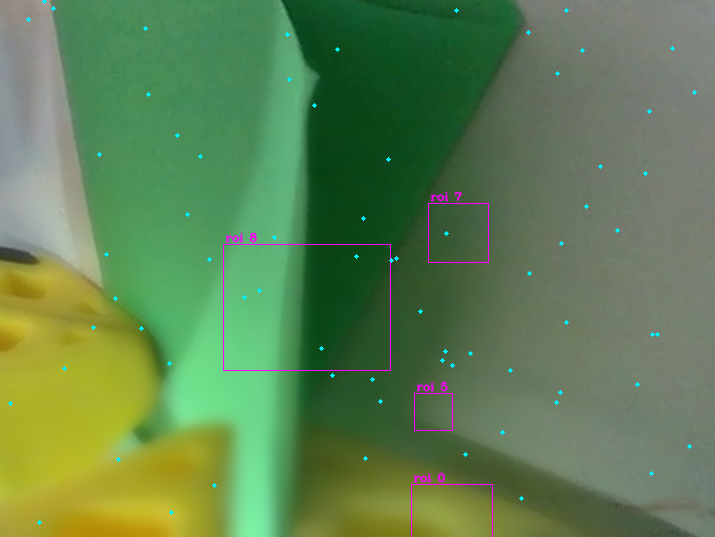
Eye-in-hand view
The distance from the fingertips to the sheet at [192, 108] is 1.9 in.
